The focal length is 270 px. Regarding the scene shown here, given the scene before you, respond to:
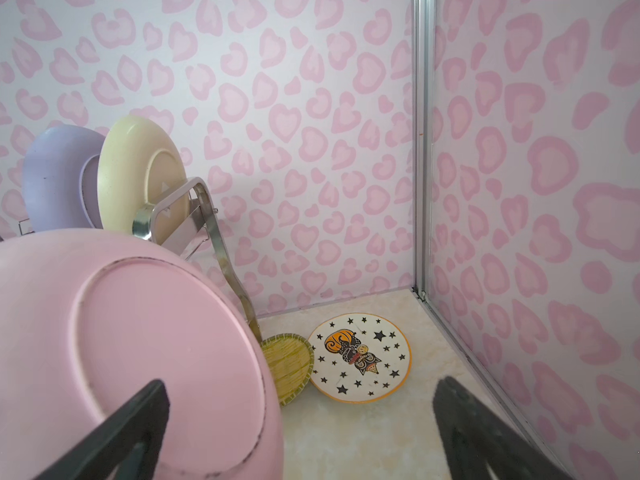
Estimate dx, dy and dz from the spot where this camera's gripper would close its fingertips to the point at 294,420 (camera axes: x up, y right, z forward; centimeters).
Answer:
(-25.4, -4.1, 38.9)

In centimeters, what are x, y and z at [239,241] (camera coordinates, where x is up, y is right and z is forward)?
(-0.5, -21.5, 69.0)

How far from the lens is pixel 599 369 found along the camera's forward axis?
36.3 centimetres

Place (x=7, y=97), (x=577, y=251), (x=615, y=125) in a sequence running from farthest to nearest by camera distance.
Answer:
(x=7, y=97)
(x=577, y=251)
(x=615, y=125)

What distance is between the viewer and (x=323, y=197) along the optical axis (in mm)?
677

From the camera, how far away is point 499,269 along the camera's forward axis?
503mm

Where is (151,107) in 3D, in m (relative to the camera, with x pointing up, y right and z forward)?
(0.270, -0.370, 0.557)

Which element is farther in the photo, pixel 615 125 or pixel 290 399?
pixel 290 399

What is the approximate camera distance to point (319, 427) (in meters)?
0.467

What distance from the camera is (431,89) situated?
0.587 meters

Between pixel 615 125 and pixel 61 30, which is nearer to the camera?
pixel 615 125

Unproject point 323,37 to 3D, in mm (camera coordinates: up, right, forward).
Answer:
(389, 4, 555)

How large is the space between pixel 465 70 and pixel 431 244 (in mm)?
370

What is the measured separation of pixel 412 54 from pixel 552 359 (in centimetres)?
57.1

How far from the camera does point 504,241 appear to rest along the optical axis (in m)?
0.482

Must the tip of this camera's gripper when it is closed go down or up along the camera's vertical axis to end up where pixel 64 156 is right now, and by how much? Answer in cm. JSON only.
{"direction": "up", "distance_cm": 13.9}

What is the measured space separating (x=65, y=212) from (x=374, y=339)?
57.1cm

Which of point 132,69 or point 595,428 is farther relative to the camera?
point 132,69

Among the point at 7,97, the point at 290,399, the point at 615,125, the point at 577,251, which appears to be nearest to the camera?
the point at 615,125

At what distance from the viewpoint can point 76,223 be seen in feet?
0.904

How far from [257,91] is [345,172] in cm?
26.0

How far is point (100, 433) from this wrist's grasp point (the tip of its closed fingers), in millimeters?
58

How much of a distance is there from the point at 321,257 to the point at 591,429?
0.535 metres

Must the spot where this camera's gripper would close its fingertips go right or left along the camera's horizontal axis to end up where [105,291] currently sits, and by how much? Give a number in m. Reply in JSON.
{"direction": "left", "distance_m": 0.098}

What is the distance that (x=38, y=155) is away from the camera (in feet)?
0.858

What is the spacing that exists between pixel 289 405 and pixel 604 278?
1.614ft

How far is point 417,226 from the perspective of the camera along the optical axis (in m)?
0.718
